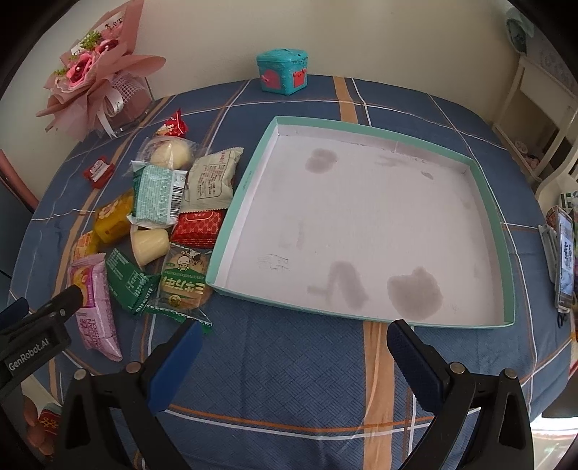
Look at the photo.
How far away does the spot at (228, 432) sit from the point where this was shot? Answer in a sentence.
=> The camera is separated from the spot at (228, 432) by 0.132 m.
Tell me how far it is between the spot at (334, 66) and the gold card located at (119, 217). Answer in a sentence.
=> I'd need a view that shows the gold card, and this one doesn't.
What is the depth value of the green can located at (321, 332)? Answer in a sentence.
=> I can't answer that: there isn't a green can in the photo.
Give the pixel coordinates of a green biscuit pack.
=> (184, 286)
